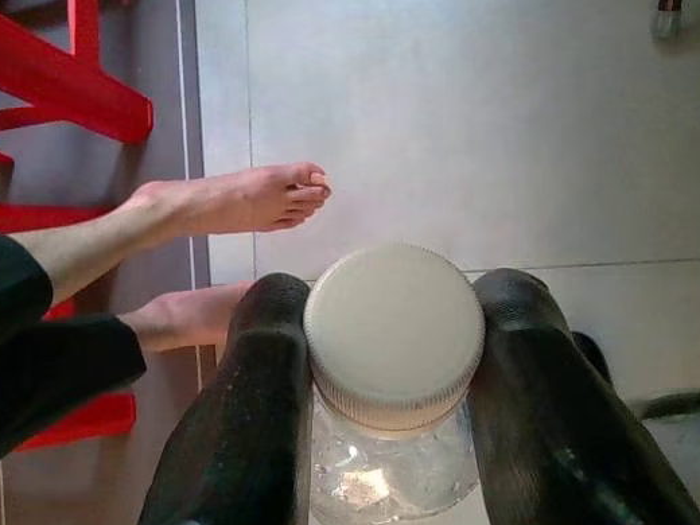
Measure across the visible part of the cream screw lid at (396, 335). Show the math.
True size ~ 3.0 cm
Edges: (380, 247), (414, 431)
Size in pixels = sqrt((414 - 380)**2 + (431 - 247)**2) = 187 px
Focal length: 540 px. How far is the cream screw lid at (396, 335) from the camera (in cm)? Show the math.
Distance from the camera = focal length * true size / size in pixels = 540 * 3.0 / 187 = 8.7 cm
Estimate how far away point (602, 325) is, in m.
0.611
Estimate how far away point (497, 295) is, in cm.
9.0
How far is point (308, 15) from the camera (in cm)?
73.9
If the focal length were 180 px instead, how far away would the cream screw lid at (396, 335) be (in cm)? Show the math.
Distance from the camera = focal length * true size / size in pixels = 180 * 3.0 / 187 = 2.9 cm
